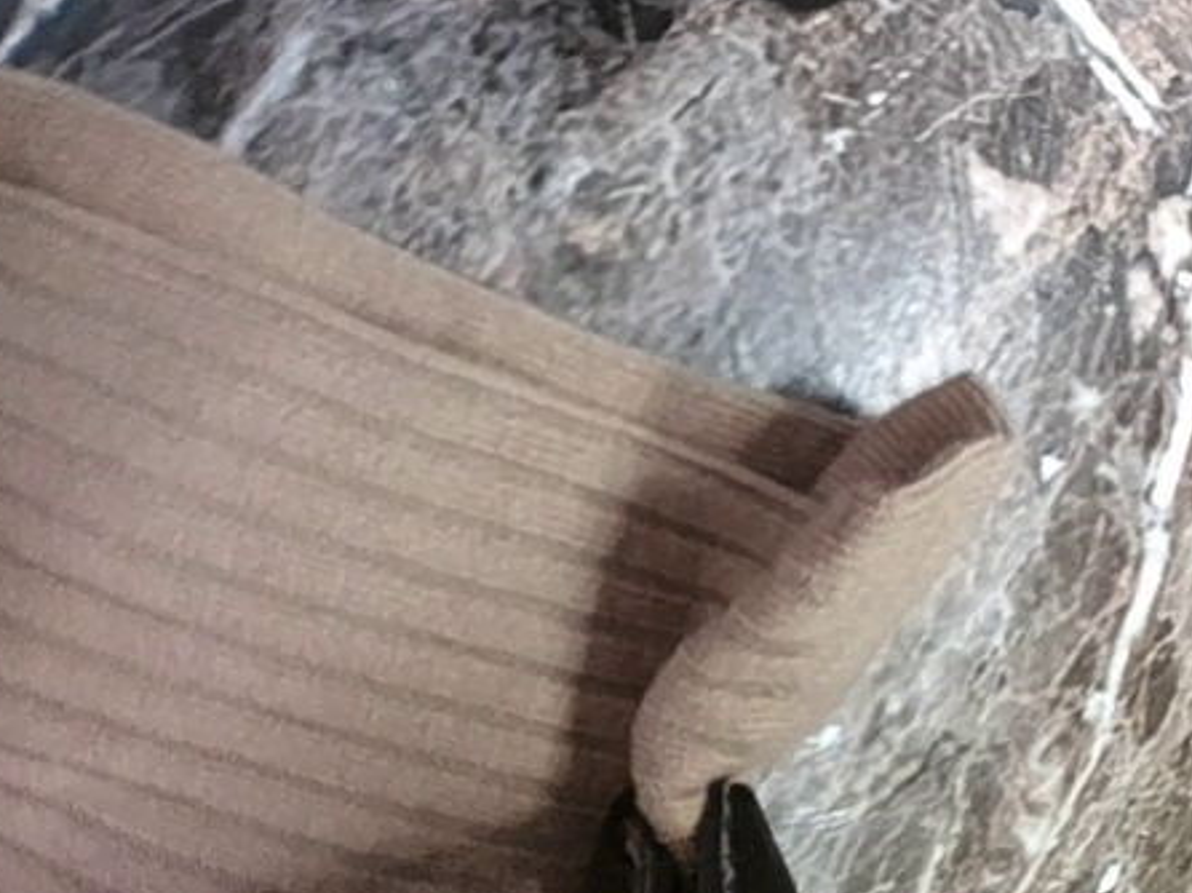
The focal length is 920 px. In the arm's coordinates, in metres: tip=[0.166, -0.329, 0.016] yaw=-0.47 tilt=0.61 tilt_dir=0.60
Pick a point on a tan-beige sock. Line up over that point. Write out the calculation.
Tan-beige sock: pixel (287, 581)
Spot straight below the gripper: (667, 802)
Error right in the image ≈ -0.041 m
Error up in the image ≈ 0.030 m
Image right, in the arm's axes = (cos(yaw), sin(yaw)) = (cos(-0.47), sin(-0.47)) = (0.892, -0.453)
Image up, in the arm's axes = (-sin(yaw), cos(yaw)) = (0.453, 0.892)
Move = error right * image right + error up * image up = -0.041 * (0.892, -0.453) + 0.030 * (0.453, 0.892) = (-0.023, 0.045) m
Goal = tip + move = (0.166, -0.329) + (-0.023, 0.045) = (0.143, -0.284) m
Length of the move = sqrt((-0.023)^2 + 0.045^2) = 0.051 m
Lined up to begin with (within 0.02 m)? 0.051 >= 0.02, so no
